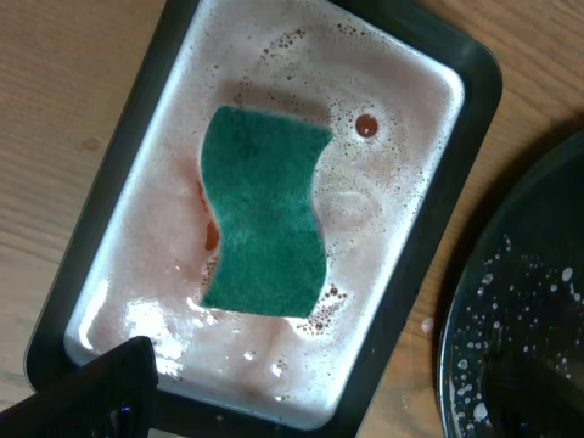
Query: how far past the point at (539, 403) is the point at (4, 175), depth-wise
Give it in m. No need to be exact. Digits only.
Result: 0.16
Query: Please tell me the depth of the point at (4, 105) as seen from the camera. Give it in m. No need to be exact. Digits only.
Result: 0.23
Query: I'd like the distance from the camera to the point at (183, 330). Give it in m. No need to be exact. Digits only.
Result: 0.25
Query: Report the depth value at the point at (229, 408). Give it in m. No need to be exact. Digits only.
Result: 0.26
